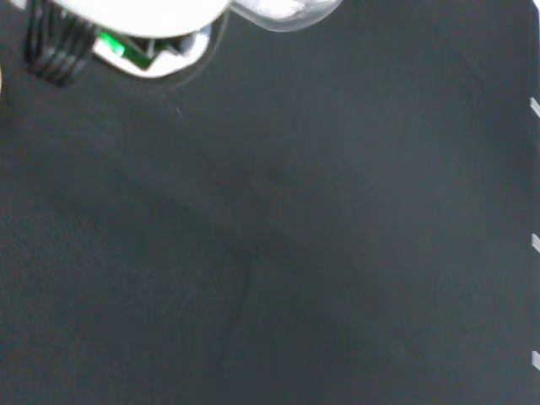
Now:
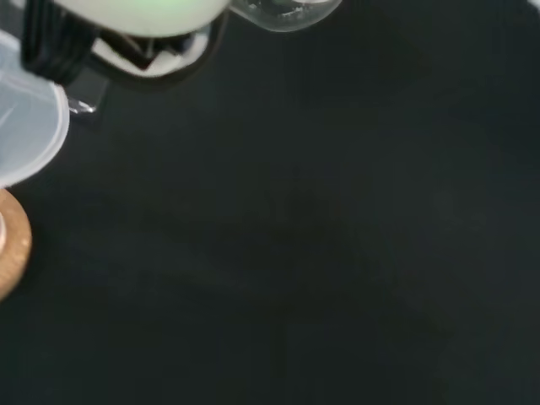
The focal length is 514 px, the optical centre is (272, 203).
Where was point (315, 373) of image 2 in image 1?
[274, 317]
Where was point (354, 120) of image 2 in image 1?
[357, 68]
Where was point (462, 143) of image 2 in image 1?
[447, 122]
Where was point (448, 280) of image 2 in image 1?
[410, 253]
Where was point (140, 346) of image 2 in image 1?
[100, 249]
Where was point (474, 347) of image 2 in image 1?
[420, 322]
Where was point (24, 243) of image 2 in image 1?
out of view
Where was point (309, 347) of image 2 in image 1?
[273, 289]
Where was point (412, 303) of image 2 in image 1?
[374, 267]
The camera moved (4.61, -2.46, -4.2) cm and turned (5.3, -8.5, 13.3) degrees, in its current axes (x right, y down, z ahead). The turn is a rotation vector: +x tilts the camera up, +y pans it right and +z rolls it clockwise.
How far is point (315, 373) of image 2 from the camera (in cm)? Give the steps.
Same point in image 1: (274, 317)
Lens distortion: small
Corrected for the turn = (274, 317) rotated by (-5.3, 8.5, -13.3) degrees = (384, 357)
Disparity in x = 384 - 315 = 69 px
Pixels from centre = 384 - 272 = 112 px
Depth = (focal length * move right - pixels from centre * move ahead) / disparity = (514 * 4.61 - 112 * (-4.2)) / 69 = (2369.54 - (-470.4)) / 69 = 2839.94 / 69 = 41.2 cm
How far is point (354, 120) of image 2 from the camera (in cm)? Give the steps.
Same point in image 1: (357, 68)
Lens distortion: small
Corrected for the turn = (357, 68) rotated by (-5.3, 8.5, -13.3) degrees = (406, 89)
Disparity in x = 406 - 354 = 52 px
Pixels from centre = 406 - 272 = 134 px
Depth = (focal length * move right - pixels from centre * move ahead) / disparity = (514 * 4.61 - 134 * (-4.2)) / 52 = (2369.54 - (-562.8)) / 52 = 2932.34 / 52 = 56.4 cm
